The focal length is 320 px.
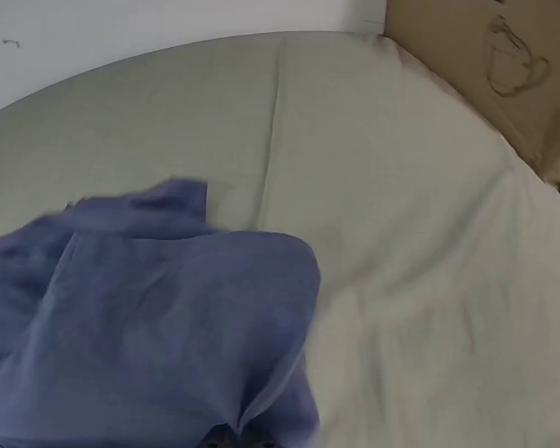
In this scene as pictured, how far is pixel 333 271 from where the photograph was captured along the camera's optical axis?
0.775 feet

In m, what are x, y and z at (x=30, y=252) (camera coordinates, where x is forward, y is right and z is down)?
(0.246, -0.244, 0.015)

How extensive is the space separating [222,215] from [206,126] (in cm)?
16.2

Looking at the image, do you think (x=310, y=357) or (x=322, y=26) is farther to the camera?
(x=322, y=26)

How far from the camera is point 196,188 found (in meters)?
0.290

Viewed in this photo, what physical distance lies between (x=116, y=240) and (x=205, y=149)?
15.4 centimetres

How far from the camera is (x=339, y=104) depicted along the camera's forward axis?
417 millimetres

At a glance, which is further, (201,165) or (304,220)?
(201,165)

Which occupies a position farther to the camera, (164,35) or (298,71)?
(164,35)

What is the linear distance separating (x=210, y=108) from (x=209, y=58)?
0.233 meters

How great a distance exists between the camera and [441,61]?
548 millimetres

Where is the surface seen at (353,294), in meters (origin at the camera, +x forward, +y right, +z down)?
(0.223, 0.054, 0.049)

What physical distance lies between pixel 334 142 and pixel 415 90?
24.2 cm

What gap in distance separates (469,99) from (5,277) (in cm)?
71.1

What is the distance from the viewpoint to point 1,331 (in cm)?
18.8

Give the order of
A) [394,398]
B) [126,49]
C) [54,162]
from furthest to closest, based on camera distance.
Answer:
1. [126,49]
2. [54,162]
3. [394,398]

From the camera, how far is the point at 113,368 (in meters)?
0.165

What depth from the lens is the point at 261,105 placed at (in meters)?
0.414

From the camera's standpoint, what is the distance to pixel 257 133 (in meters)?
0.365

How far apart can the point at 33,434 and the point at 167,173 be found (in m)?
0.273

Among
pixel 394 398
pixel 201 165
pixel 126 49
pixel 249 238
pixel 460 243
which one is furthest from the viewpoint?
pixel 126 49

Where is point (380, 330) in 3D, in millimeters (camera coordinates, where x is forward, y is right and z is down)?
(204, 71, 70)

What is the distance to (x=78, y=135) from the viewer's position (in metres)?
0.408
